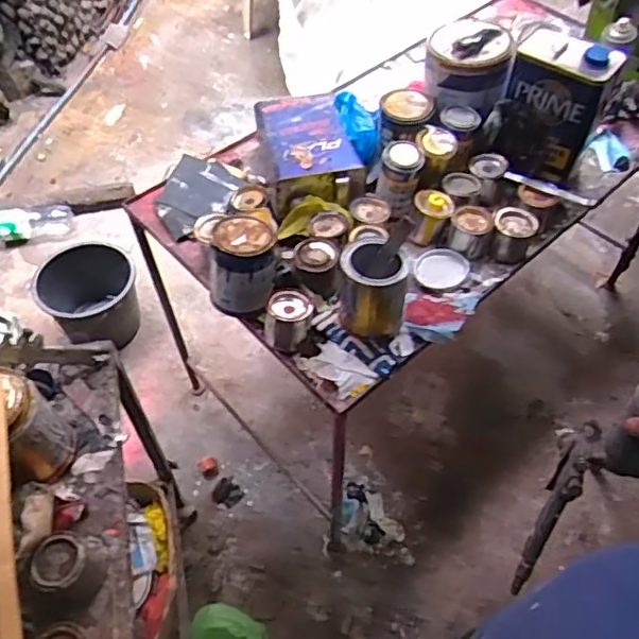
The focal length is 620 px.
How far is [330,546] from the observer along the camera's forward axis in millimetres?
1456

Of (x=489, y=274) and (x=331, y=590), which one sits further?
(x=331, y=590)

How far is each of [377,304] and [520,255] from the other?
13.16 inches

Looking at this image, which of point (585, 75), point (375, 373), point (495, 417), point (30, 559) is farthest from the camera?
point (495, 417)

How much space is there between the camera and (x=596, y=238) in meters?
2.02

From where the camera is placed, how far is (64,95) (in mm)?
2345

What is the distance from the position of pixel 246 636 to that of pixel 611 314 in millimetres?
1428

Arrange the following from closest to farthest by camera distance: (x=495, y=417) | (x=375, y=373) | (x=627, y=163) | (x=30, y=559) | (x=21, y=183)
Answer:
(x=30, y=559) < (x=375, y=373) < (x=627, y=163) < (x=495, y=417) < (x=21, y=183)

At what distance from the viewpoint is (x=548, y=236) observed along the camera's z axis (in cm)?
116.0

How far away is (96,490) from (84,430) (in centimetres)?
9.4

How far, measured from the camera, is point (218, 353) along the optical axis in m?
1.78

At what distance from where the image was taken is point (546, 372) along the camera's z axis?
5.828 feet

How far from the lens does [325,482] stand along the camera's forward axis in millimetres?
1547

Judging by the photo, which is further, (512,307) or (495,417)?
(512,307)

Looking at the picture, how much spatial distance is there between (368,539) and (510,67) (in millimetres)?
1062

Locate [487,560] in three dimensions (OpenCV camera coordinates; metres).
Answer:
(0.391, 0.561, 1.442)

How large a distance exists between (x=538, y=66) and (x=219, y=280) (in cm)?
69.6

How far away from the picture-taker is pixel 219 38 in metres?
2.69

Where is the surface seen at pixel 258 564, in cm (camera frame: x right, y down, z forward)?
(-14.2, 57.0, 144.7)

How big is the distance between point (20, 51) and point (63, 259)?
3.409 feet

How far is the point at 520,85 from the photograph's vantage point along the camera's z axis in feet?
3.72

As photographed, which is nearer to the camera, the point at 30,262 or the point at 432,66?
the point at 432,66

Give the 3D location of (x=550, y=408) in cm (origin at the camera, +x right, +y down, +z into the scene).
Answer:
(63.9, 24.5, 171.8)
